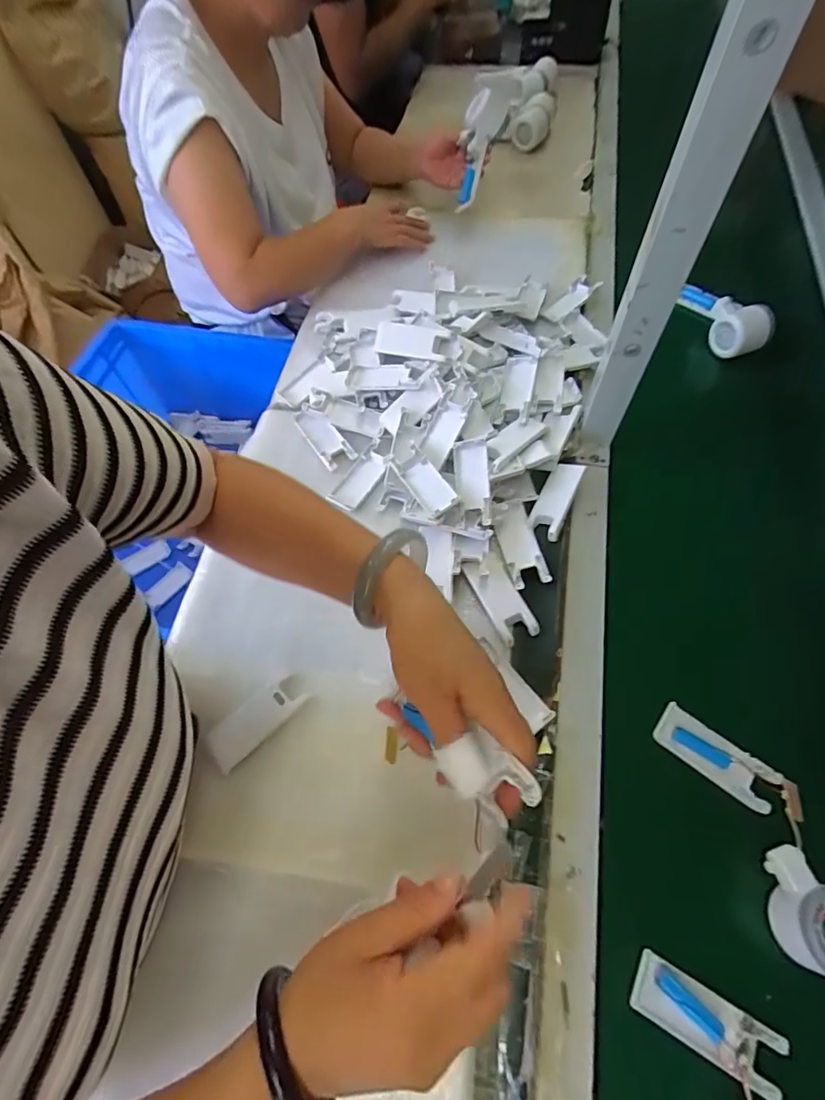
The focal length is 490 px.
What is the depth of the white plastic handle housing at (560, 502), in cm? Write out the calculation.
Edge pixels: (579, 464), (549, 540)
Physical span ~ 9.3 cm
Apparent span = sqrt((579 - 549)**2 + (540 - 464)**2) = 82 px
Distance from the camera = focal length * physical span / apparent span = 490 * 9.3 / 82 = 55.6 cm
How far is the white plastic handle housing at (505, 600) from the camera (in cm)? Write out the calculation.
Edge pixels: (486, 553), (534, 636)
Physical span ~ 10.0 cm
Apparent span = sqrt((534 - 486)**2 + (636 - 553)**2) = 96 px
Distance from the camera = focal length * physical span / apparent span = 490 * 10.0 / 96 = 51.0 cm
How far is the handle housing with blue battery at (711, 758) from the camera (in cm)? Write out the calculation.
Edge pixels: (654, 728), (771, 808)
Physical span ~ 13.0 cm
Apparent span = sqrt((771 - 654)**2 + (808 - 728)**2) = 142 px
Distance from the camera = focal length * physical span / apparent span = 490 * 13.0 / 142 = 44.9 cm
